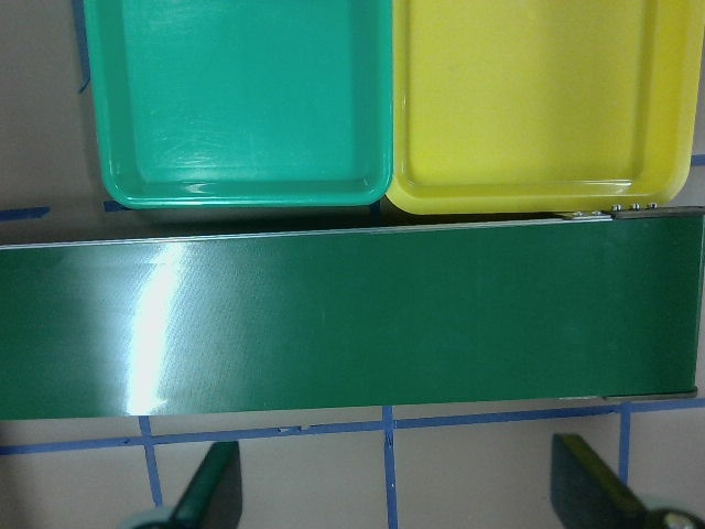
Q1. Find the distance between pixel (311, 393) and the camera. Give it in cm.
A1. 43.2 centimetres

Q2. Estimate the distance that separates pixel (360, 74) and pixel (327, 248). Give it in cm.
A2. 15.6 centimetres

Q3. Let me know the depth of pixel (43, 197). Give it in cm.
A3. 47.0 centimetres

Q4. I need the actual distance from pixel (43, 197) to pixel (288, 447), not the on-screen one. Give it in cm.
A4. 33.4 centimetres

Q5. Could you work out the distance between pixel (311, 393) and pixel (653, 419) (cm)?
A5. 34.8 centimetres

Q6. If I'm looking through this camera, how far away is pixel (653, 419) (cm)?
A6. 51.0 centimetres

